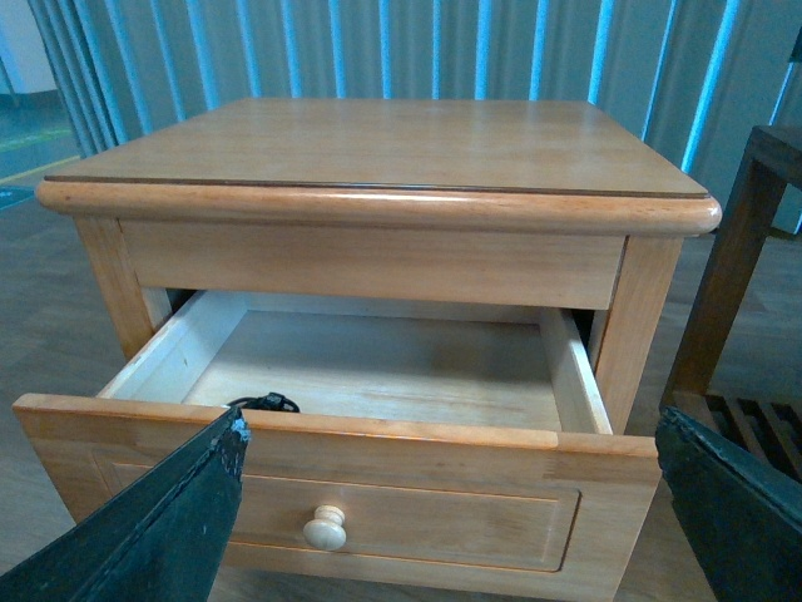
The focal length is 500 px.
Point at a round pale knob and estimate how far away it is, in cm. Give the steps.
Location: (323, 532)
Opposite edges: (324, 506), (324, 549)
Size in pixels = 549 - 506 = 43 px
True size ~ 2.4 cm
Depth = focal length * true size / size in pixels = 500 * 2.4 / 43 = 27.9 cm
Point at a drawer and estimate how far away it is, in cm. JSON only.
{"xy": [453, 427], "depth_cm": 27.0}
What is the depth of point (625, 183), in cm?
33.3
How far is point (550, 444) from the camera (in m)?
0.26
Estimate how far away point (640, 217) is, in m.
0.32
